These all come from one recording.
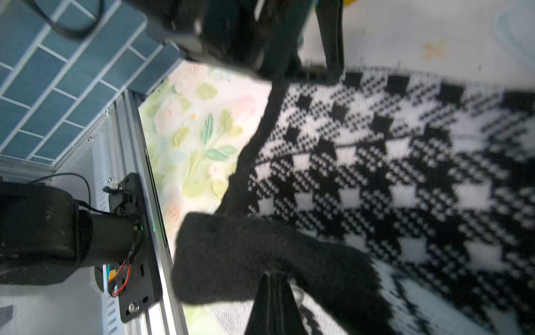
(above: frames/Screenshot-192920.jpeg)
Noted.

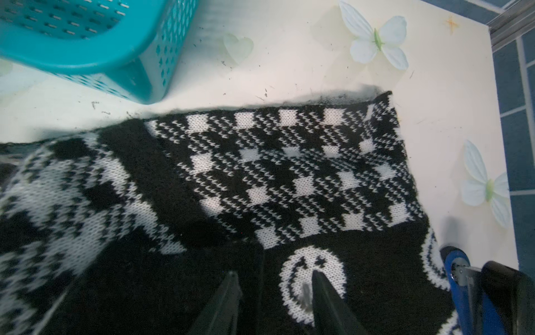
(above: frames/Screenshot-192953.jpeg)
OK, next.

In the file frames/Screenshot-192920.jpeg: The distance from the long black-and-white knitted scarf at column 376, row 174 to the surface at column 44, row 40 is 20in.
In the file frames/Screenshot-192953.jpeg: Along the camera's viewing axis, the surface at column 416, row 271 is 7in out.
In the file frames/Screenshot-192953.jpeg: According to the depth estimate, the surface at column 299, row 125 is 8in from the camera.
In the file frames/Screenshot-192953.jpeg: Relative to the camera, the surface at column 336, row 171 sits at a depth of 7in.
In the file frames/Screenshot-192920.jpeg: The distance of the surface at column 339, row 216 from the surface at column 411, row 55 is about 6in.
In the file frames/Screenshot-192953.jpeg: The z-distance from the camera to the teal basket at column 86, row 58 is 3in.
